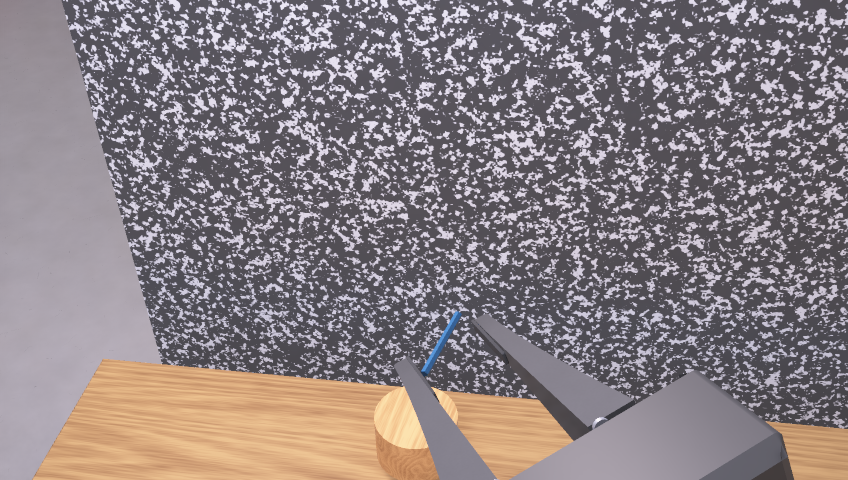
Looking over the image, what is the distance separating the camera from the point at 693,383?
0.25 metres

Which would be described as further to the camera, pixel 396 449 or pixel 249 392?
pixel 249 392

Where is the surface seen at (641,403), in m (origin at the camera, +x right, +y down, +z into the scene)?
(0.059, 0.044, 0.249)

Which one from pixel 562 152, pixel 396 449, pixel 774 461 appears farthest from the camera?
pixel 562 152

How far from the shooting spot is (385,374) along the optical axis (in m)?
0.81

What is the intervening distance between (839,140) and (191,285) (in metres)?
0.51

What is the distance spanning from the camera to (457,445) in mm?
280

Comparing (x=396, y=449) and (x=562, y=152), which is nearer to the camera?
(x=396, y=449)

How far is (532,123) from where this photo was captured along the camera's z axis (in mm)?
631

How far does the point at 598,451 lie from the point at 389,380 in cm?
57.9

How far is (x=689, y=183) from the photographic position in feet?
2.11

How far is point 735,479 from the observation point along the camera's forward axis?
0.22 m

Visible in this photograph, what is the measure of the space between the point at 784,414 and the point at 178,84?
552 millimetres

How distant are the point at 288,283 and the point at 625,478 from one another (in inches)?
21.74

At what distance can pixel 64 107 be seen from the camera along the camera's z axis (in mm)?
2261

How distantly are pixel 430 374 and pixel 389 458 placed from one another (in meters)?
0.20

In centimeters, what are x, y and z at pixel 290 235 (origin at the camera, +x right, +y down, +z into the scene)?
(-10.5, -0.4, 72.4)

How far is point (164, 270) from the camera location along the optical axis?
0.77m

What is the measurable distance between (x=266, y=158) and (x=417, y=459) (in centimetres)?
24.9

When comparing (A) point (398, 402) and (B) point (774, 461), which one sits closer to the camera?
(B) point (774, 461)

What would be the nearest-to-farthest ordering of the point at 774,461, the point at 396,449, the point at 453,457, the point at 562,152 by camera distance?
the point at 774,461 < the point at 453,457 < the point at 396,449 < the point at 562,152

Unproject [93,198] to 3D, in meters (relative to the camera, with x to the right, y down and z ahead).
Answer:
(-0.702, -0.088, 1.947)

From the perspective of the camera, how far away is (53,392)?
150.7 cm
